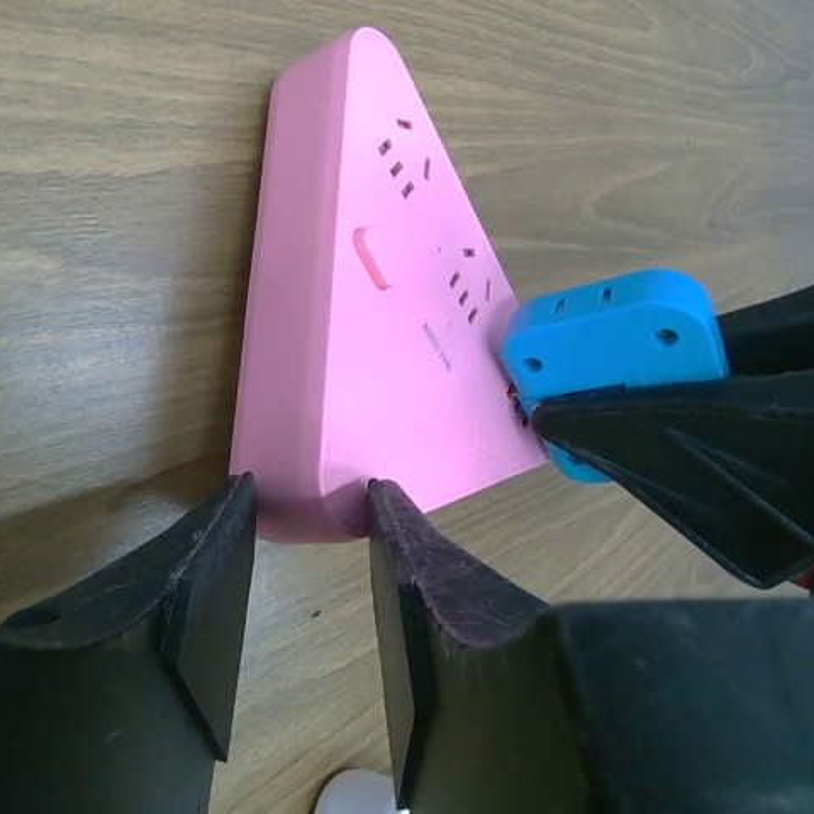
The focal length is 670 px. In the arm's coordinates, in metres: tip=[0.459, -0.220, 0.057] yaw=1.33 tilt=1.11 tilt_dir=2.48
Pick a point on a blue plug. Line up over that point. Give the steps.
Blue plug: pixel (640, 329)
Spot straight below the gripper: (311, 488)
Gap right in the image ≈ 0.075 m
Gap up in the image ≈ 0.039 m
Image right, in the arm's axes = (cos(yaw), sin(yaw)) = (cos(1.33), sin(1.33)) = (0.238, 0.971)
Image up, in the arm's axes = (-sin(yaw), cos(yaw)) = (-0.971, 0.238)
Move = gap right * image right + gap up * image up = 0.075 * (0.238, 0.971) + 0.039 * (-0.971, 0.238) = (-0.020, 0.082) m
Target = tip + move = (0.459, -0.220) + (-0.020, 0.082) = (0.439, -0.138) m
Length of the move = sqrt((-0.020)^2 + 0.082^2) = 0.084 m
Lined up already (within 0.02 m)? 0.084 >= 0.02, so no
